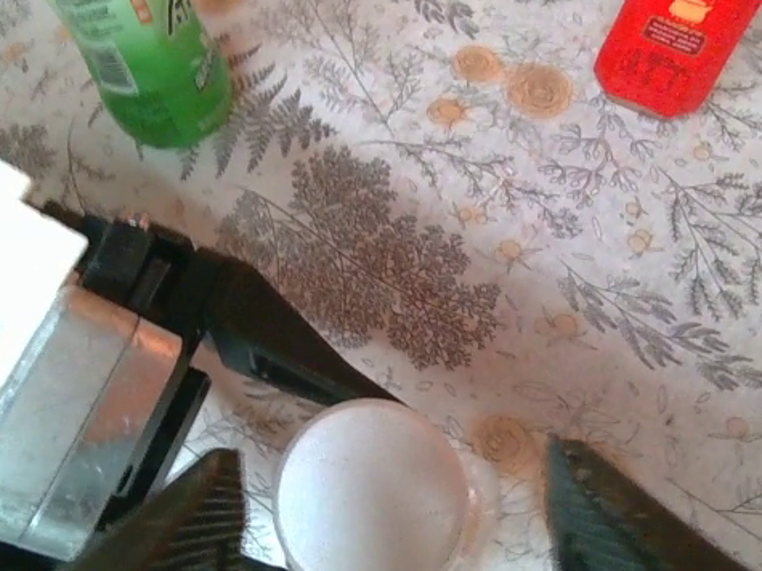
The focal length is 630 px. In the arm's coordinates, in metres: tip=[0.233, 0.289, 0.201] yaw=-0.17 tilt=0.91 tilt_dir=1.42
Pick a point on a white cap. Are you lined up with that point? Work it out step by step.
White cap: at (368, 501)
Going straight down, the gripper lands at: (398, 492)
Error right in the picture: about -0.006 m
Error up in the picture: about -0.002 m
Picture right, in the arm's axes = (cos(yaw), sin(yaw)) = (cos(-0.17), sin(-0.17)) = (0.986, -0.169)
Picture up, in the arm's axes = (-sin(yaw), cos(yaw)) = (0.169, 0.986)
Move = error right * picture right + error up * picture up = -0.006 * (0.986, -0.169) + (-0.002) * (0.169, 0.986) = (-0.006, -0.001) m
Goal = tip + move = (0.233, 0.289) + (-0.006, -0.001) = (0.227, 0.288) m
Length of the move = sqrt((-0.006)^2 + (-0.001)^2) = 0.006 m
Lined up (within 0.02 m)? 0.006 < 0.02, so yes
